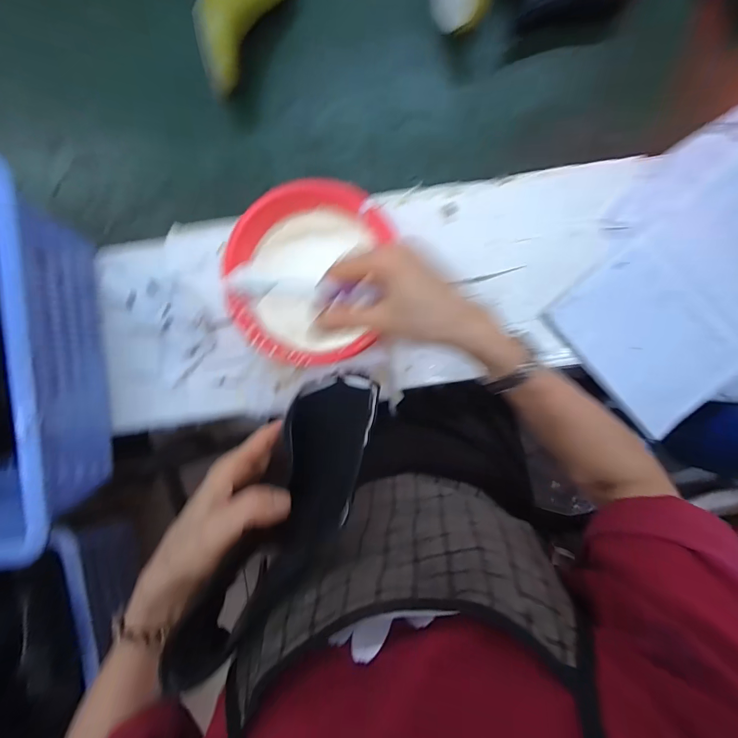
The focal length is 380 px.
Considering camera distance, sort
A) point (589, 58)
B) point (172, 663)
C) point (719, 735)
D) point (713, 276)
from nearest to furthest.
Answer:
point (719, 735)
point (172, 663)
point (713, 276)
point (589, 58)

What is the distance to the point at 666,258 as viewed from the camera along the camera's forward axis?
17.53 inches

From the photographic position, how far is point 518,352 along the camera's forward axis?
0.993 ft

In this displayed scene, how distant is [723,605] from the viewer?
0.205 meters

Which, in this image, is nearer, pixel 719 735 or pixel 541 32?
pixel 719 735

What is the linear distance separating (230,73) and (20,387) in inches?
17.47

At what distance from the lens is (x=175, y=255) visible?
49.4 cm

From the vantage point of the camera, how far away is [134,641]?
11.41 inches

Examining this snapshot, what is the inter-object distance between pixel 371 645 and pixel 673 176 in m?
0.579

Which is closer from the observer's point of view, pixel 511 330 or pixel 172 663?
pixel 172 663

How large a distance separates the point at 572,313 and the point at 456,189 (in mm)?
210

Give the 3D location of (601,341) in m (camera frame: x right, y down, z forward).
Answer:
(0.286, -0.034, 0.466)

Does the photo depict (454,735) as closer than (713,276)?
Yes

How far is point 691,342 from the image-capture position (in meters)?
0.453

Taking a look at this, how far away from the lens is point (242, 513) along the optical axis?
0.271 metres

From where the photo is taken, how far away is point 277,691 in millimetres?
218

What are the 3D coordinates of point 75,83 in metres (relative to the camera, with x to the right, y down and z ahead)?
(-0.412, -0.401, 0.532)

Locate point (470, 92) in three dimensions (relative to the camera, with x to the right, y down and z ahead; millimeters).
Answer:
(138, -375, 513)

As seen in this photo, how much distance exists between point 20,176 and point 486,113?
25.24 inches

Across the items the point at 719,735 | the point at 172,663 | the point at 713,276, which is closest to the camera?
the point at 719,735

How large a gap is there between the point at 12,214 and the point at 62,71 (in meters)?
0.337

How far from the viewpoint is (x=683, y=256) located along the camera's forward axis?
445 mm

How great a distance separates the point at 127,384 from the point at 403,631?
45.4 cm
